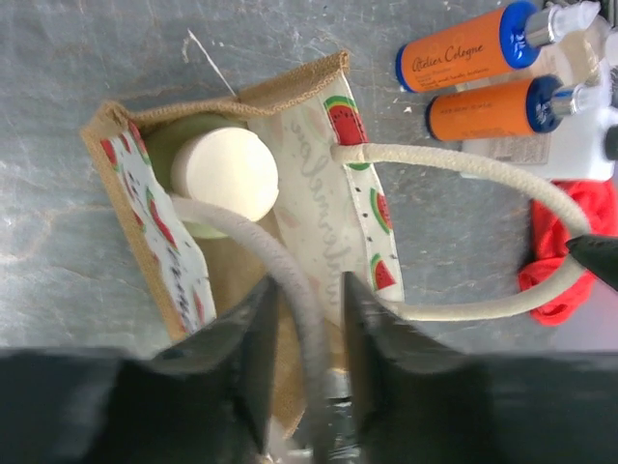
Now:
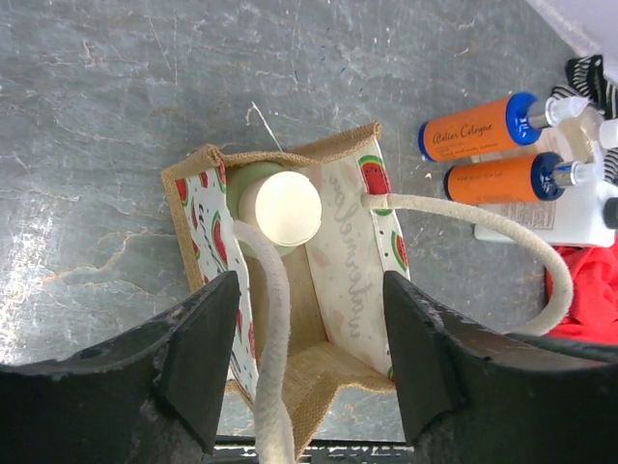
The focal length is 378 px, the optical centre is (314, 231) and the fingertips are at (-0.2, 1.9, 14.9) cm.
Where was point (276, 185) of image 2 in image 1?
[212, 149]
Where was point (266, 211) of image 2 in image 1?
[203, 186]
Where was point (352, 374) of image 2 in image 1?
[331, 351]
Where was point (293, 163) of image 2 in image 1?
[235, 115]
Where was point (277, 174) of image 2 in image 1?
[213, 134]
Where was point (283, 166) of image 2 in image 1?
[226, 119]
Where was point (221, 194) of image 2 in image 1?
[145, 165]
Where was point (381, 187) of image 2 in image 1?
[355, 135]
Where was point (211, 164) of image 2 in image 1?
[119, 127]
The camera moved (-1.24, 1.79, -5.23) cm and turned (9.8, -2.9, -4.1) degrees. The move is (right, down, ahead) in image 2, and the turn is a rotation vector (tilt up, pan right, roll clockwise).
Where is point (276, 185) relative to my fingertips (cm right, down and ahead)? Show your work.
Same point in image 1: (212, 149)
Lens distortion: small
Without the rotation = (212, 149) rotated by (-9.8, 2.9, 4.1) degrees = (238, 209)
Parallax in x = 238 - 276 = -38 px
Pixels from centre = 238 - 314 = -76 px
Depth = (focal length × move right - pixels from centre × move ahead) / parallax = (378 × (-1.24) - (-76) × (-5.23)) / (-38) = (-468.72 - 397.48) / (-38) = -866.2 / (-38) = 22.8 cm
Right of the camera = (x - centre x) × depth / focal length = (276 - 314) × 22.8 / 378 = -2.3 cm
Down from the camera = (y - centre y) × depth / focal length = (185 - 231) × 22.8 / 378 = -2.8 cm
Offset = (right, down, depth) - fingertips = (-2.3, -2.8, 22.8) - (-0.2, 1.9, 14.9) = (-2.1, -4.7, 7.9) cm
If I closed now, would that point be between the fingertips? no
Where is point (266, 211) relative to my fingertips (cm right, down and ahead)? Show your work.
Same point in image 1: (203, 186)
Lens distortion: small
Without the rotation = (203, 186) rotated by (-9.8, 2.9, 4.1) degrees = (225, 244)
Parallax in x = 225 - 266 = -41 px
Pixels from centre = 225 - 314 = -89 px
Depth = (focal length × move right - pixels from centre × move ahead) / parallax = (378 × (-1.24) - (-89) × (-5.23)) / (-41) = (-468.72 - 465.47) / (-41) = -934.19 / (-41) = 22.8 cm
Right of the camera = (x - centre x) × depth / focal length = (266 - 314) × 22.8 / 378 = -2.9 cm
Down from the camera = (y - centre y) × depth / focal length = (211 - 231) × 22.8 / 378 = -1.2 cm
Offset = (right, down, depth) - fingertips = (-2.9, -1.2, 22.8) - (-0.2, 1.9, 14.9) = (-2.7, -3.1, 7.9) cm
If I closed now, would that point be between the fingertips? no
